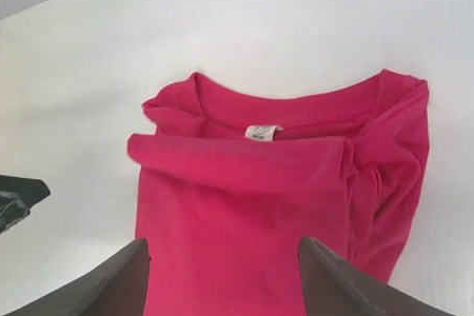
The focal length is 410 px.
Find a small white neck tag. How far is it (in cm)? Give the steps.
Location: (262, 132)
Edges: (244, 133), (274, 133)
Span in the image = 274 - 244 = 30 px
Real span ≈ 2.6 cm
Distance = focal length × real span / span in the image = 410 × 2.6 / 30 = 35.5 cm
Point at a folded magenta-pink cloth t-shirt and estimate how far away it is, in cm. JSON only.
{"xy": [247, 248], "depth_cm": 32.9}
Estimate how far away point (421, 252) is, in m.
0.28
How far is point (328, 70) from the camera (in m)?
0.33
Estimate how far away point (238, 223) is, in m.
0.33
